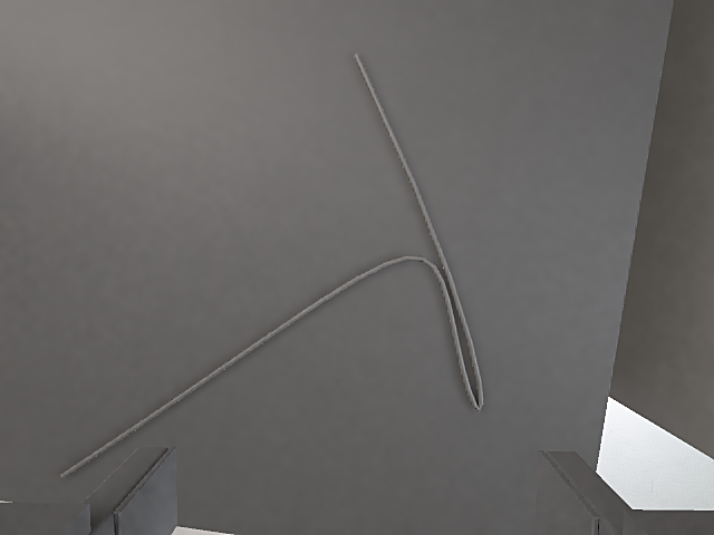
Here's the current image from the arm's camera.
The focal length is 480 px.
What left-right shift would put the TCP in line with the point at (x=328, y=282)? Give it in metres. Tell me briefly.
0.017 m to the left, more or less.

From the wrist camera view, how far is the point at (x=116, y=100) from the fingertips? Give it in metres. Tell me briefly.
approx 0.256 m

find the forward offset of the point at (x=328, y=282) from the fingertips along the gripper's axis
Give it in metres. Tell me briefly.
0.156 m ahead.

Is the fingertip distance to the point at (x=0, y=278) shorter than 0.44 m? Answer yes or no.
yes

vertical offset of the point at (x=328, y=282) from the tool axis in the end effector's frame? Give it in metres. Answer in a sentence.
Nudge it 0.038 m up.

